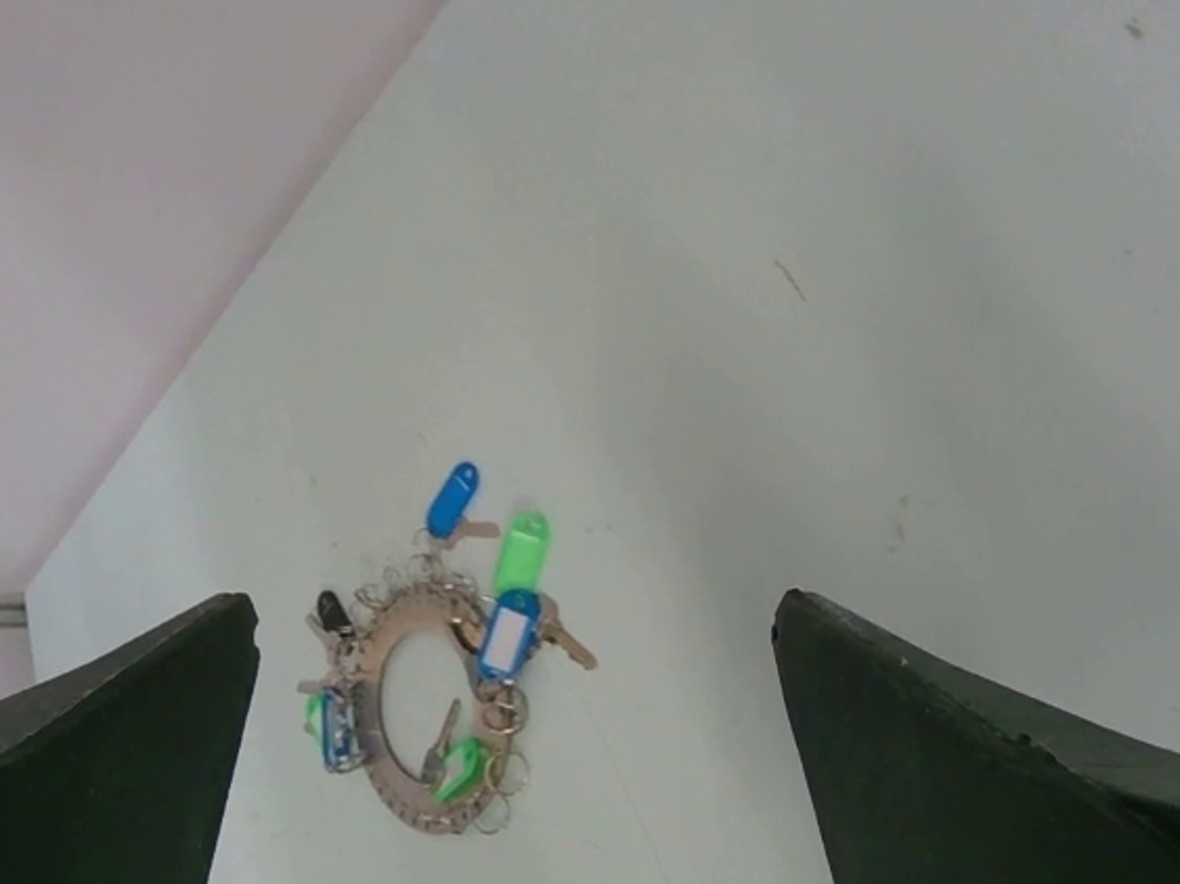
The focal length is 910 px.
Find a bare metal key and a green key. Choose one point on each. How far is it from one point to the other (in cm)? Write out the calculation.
Bare metal key: pixel (552, 629), depth ~ 45.5 cm
Green key: pixel (527, 539), depth ~ 46.2 cm
Difference in the image plane ~ 4.7 cm
Depth difference = 46.2 - 45.5 = 0.7 cm
Straight-line distance = sqrt(difference in the image plane**2 + depth difference**2) = sqrt(4.7**2 + 0.7**2) = 4.8 cm
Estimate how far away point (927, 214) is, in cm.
34.2
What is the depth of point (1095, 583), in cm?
29.5
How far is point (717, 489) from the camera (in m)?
0.397
